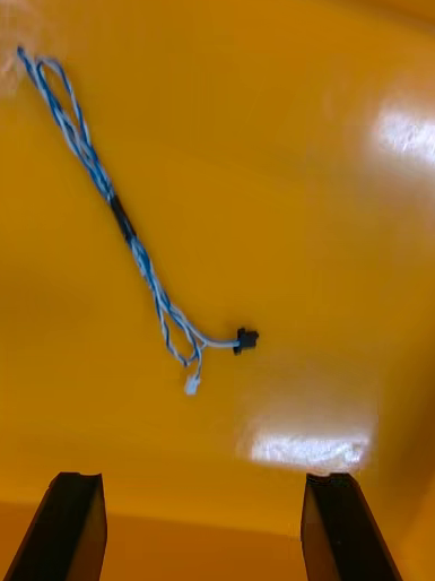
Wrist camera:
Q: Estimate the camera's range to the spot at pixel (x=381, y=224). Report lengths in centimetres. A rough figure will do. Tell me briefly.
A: Looks like 20cm.
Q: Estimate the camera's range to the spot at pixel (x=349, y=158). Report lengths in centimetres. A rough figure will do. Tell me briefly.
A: Looks like 18cm.
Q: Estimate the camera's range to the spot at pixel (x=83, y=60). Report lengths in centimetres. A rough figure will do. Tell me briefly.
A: Looks like 16cm.
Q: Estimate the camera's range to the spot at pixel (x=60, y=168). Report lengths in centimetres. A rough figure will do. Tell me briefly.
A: Looks like 17cm.
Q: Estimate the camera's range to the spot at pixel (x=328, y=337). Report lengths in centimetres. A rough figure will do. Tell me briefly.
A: Looks like 22cm.
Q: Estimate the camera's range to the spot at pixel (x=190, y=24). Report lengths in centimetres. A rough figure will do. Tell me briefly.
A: Looks like 16cm.
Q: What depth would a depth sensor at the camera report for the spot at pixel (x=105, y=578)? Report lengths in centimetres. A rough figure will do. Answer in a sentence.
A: Its depth is about 22cm.
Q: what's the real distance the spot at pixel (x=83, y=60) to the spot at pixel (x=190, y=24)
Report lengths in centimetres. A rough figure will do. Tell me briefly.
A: Approximately 4cm.
